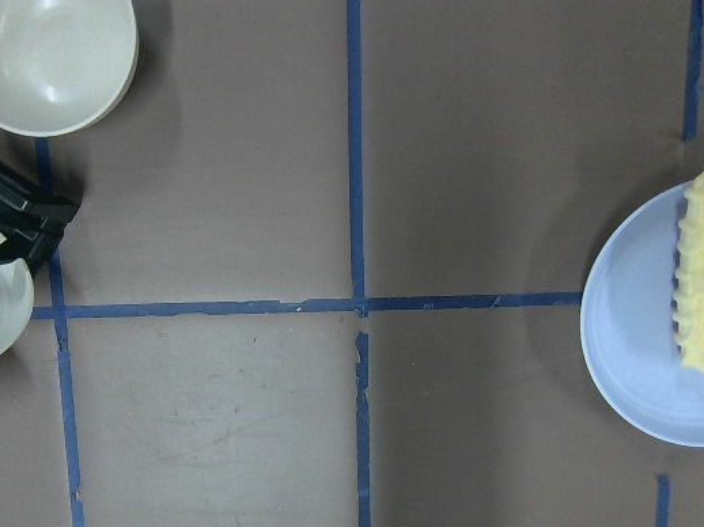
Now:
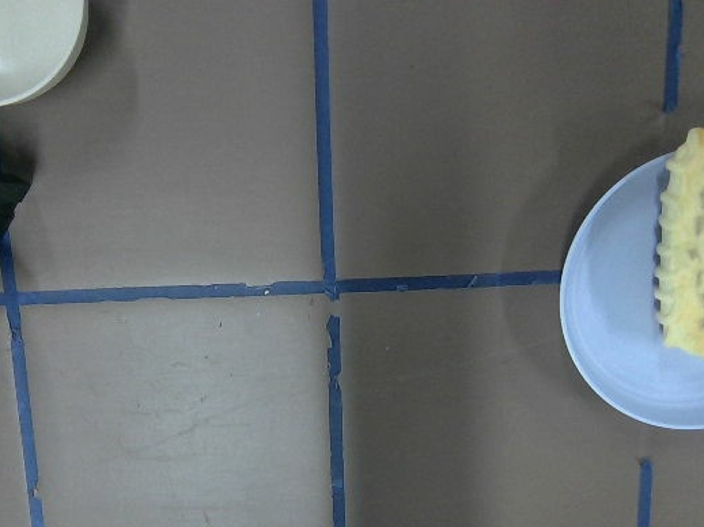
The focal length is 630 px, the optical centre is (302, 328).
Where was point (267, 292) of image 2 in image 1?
[299, 309]
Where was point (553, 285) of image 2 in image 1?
[574, 307]
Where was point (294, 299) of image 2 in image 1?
[325, 316]
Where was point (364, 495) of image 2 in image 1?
[389, 504]
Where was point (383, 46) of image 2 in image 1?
[413, 79]
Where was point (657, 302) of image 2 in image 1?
[675, 324]
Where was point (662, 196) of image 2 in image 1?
[680, 223]
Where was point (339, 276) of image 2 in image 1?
[367, 295]
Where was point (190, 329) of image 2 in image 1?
[226, 343]
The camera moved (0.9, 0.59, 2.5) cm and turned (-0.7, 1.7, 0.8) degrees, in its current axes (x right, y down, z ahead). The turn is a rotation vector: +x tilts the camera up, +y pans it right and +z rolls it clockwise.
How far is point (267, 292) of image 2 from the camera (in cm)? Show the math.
In image 1: (299, 309)
Lens distortion: small
With the camera's turn undone = (299, 309) rotated by (0.7, -1.7, -0.8) degrees = (280, 301)
Disparity in x = 280 - 267 = 13 px
Pixels from centre = 280 - 302 = -22 px
Depth = (focal length * move right - pixels from centre * move ahead) / disparity = (630 * 0.9 - (-22) * 2.5) / 13 = (567 - (-55)) / 13 = 622 / 13 = 47.8 cm
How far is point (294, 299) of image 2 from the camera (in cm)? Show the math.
In image 1: (325, 316)
Lens distortion: small
With the camera's turn undone = (325, 316) rotated by (0.7, -1.7, -0.8) degrees = (306, 308)
Disparity in x = 306 - 294 = 12 px
Pixels from centre = 306 - 302 = 4 px
Depth = (focal length * move right - pixels from centre * move ahead) / disparity = (630 * 0.9 - 4 * 2.5) / 12 = (567 - 10) / 12 = 557 / 12 = 46.4 cm
